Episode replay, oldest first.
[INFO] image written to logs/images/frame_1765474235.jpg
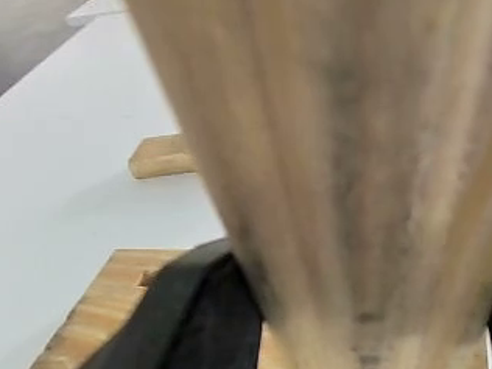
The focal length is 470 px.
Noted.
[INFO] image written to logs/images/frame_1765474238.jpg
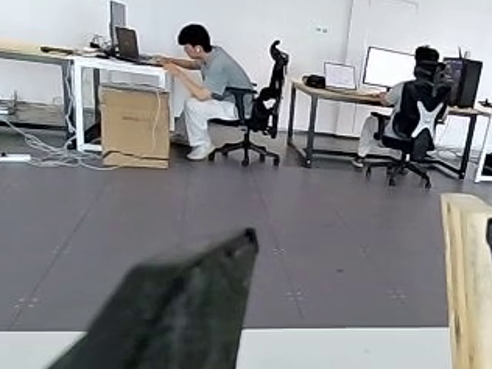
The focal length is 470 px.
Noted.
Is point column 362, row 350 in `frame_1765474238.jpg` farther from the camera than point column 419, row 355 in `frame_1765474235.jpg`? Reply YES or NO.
YES

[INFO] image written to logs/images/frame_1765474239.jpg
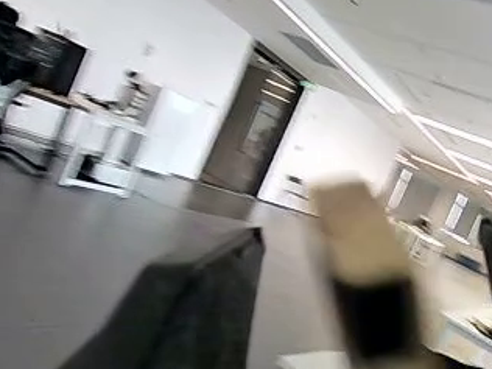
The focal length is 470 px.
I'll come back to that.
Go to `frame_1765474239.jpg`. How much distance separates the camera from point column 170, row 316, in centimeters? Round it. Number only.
6

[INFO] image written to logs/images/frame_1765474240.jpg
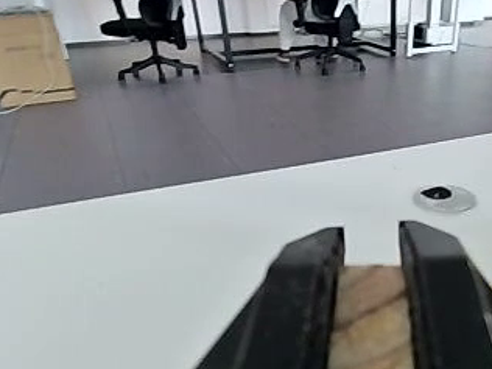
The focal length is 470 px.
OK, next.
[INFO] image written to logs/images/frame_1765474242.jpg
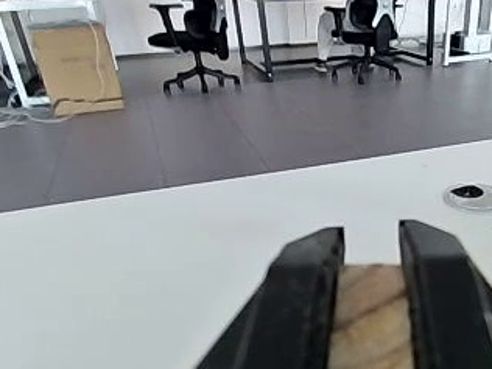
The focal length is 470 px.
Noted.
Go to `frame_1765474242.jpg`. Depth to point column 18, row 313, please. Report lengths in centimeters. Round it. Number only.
32

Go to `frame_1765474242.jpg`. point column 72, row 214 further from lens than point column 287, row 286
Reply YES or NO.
YES

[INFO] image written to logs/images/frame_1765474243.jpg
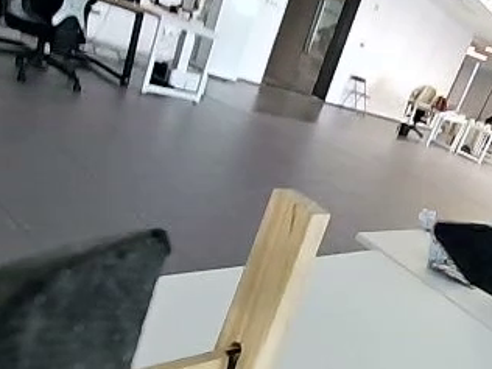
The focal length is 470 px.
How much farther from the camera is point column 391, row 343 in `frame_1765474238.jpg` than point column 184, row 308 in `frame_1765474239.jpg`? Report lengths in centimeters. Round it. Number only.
42

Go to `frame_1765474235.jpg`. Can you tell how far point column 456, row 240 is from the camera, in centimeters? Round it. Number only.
6

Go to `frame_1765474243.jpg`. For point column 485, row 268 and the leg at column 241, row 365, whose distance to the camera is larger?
leg at column 241, row 365

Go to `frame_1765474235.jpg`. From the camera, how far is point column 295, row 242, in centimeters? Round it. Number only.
7

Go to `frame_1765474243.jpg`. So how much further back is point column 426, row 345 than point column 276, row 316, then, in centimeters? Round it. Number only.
32

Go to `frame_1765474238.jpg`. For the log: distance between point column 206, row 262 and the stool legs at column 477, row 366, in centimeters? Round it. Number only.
18

